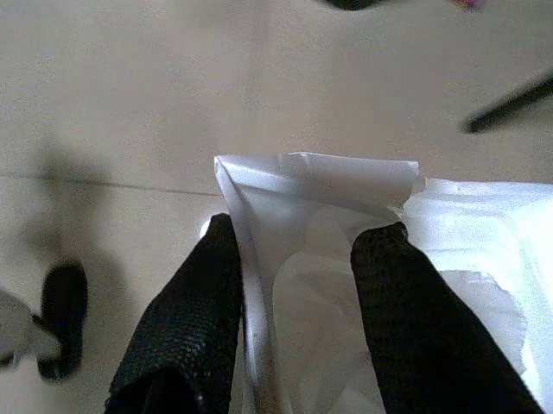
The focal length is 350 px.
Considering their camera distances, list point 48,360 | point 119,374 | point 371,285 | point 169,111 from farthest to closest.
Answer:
point 169,111
point 48,360
point 371,285
point 119,374

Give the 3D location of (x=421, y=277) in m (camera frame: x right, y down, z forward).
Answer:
(0.030, 0.015, 0.072)

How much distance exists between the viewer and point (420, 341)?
62 millimetres

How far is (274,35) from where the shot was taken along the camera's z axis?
0.661 metres

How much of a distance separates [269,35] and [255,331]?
0.680m

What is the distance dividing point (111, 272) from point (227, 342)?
24.11 inches

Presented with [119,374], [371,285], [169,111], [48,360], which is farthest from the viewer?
[169,111]

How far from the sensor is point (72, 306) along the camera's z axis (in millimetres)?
532

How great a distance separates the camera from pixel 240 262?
7.7 centimetres

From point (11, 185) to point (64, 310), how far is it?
0.807ft

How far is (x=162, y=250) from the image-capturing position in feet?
2.001

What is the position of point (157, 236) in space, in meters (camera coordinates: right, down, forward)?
(-0.208, 0.058, 0.609)

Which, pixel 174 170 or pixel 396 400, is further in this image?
pixel 174 170

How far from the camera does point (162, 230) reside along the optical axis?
2.001 feet

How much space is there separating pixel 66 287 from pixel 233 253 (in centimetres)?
56.9

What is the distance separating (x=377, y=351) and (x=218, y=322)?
0.033 metres

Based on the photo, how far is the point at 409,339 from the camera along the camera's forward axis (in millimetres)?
64

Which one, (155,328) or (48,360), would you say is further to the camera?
(48,360)

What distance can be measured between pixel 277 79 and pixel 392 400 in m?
0.647

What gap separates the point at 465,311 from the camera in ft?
0.216

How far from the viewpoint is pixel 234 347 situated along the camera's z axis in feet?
0.207

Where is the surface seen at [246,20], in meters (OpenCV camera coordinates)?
(-0.058, -0.348, 0.662)

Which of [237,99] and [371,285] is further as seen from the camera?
[237,99]
